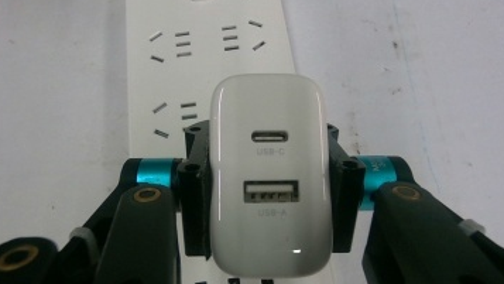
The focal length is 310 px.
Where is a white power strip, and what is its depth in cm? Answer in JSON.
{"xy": [206, 37], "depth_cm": 16.2}
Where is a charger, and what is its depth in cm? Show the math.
Position in the image: (270, 216)
Endpoints: (268, 74), (271, 277)
Size in the image = √((271 − 268)² + (277 − 74)²) = 203 px
Actual size ≈ 6.2 cm
Distance = focal length × actual size / size in the image = 310 × 6.2 / 203 = 9.5 cm
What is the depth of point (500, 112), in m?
0.174
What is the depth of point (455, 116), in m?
0.174
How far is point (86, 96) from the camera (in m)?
0.188
